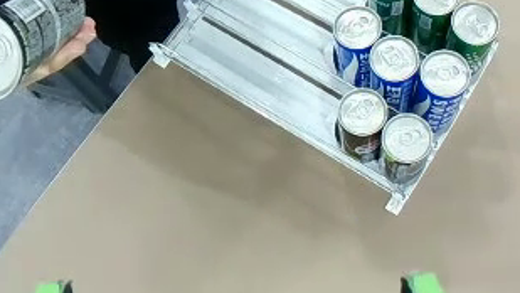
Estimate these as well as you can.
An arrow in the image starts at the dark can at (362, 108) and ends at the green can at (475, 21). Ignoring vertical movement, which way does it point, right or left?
Right.

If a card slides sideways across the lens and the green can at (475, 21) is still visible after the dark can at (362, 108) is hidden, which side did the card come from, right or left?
Left.

